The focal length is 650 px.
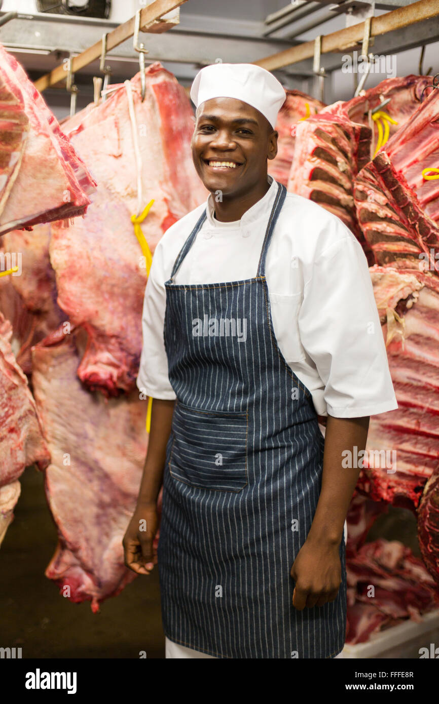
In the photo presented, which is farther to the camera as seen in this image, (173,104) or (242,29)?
(242,29)

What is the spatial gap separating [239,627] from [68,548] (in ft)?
2.15

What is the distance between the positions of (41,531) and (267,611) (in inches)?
75.8

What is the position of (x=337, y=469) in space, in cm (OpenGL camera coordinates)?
(25, -25, -136)

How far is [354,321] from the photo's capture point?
132 centimetres

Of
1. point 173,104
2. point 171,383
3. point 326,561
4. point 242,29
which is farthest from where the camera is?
point 242,29

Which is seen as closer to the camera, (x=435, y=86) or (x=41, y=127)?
(x=41, y=127)

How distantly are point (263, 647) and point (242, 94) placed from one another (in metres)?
1.19

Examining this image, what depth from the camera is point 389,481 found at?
5.58 ft

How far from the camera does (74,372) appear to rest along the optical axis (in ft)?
6.23

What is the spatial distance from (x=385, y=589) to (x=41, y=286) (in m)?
1.47

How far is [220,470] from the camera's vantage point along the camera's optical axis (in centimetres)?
143

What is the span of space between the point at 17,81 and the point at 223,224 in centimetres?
55

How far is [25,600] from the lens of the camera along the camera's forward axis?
99.3 inches

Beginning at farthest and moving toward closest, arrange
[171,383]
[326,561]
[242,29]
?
1. [242,29]
2. [171,383]
3. [326,561]

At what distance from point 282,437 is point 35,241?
103 centimetres

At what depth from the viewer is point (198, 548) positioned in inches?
58.4

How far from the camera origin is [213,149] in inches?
54.7

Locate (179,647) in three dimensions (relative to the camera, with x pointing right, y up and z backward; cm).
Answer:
(-10, -72, -159)

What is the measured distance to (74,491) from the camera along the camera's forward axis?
1.88 metres

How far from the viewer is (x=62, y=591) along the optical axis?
1.87 metres

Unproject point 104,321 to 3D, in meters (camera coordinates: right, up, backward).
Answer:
(-0.33, 0.09, -1.85)

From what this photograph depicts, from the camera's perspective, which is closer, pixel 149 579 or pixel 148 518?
pixel 148 518
